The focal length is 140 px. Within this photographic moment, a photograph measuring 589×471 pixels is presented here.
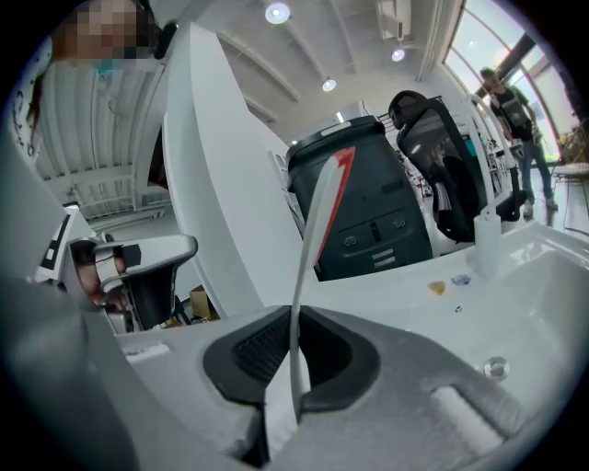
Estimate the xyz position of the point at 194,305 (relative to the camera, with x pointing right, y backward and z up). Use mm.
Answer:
(-988, -1097, -690)

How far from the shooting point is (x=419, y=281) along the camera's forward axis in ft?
0.761

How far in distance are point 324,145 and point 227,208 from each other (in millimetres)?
484

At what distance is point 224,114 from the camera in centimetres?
29.4

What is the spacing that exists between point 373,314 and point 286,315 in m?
0.234

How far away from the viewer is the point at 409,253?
1.687 ft

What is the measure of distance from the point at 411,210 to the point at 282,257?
1.907 ft

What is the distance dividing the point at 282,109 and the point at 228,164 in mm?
6733

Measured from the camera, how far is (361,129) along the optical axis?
0.459 metres

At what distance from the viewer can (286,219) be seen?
40.7 cm

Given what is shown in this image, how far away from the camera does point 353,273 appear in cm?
58.6

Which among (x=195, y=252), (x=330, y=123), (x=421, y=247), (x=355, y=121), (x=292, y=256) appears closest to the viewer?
(x=195, y=252)

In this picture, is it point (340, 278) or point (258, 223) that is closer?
point (258, 223)

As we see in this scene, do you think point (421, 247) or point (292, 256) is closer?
point (292, 256)

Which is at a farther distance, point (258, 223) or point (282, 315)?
point (258, 223)

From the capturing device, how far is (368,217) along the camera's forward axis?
53.5 cm

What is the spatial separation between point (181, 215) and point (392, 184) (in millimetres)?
767

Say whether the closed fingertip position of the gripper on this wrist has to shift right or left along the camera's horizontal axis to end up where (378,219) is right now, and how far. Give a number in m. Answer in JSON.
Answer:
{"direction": "right", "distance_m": 0.352}

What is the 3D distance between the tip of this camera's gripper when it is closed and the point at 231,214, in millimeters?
209

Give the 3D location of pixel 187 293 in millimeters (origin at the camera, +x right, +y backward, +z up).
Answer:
(-2534, -2624, -1371)

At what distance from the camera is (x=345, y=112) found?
445.4 cm

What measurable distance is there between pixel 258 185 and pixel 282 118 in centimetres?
686.9

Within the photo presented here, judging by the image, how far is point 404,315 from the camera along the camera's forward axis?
0.653 feet

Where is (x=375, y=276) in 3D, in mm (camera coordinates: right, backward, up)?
(200, -311, -102)

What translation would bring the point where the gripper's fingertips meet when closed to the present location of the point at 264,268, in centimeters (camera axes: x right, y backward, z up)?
(-5.8, -17.7, -1.6)

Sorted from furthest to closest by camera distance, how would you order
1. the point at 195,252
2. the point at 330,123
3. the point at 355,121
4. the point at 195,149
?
the point at 330,123 → the point at 355,121 → the point at 195,149 → the point at 195,252

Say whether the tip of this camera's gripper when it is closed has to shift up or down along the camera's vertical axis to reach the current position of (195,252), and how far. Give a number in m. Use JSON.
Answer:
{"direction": "up", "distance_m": 0.034}
